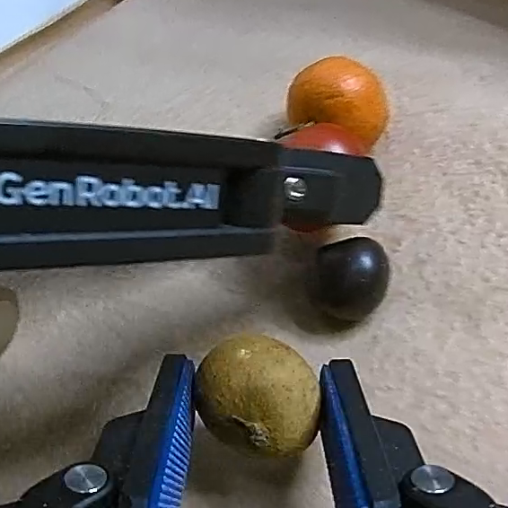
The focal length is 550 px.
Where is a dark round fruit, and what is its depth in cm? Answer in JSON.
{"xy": [353, 269], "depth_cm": 14.9}
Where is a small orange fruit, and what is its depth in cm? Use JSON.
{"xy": [337, 91], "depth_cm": 18.2}
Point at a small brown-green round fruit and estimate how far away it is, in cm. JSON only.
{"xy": [258, 395], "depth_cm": 10.6}
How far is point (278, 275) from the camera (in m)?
0.17
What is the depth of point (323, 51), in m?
0.24
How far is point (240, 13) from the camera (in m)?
0.28
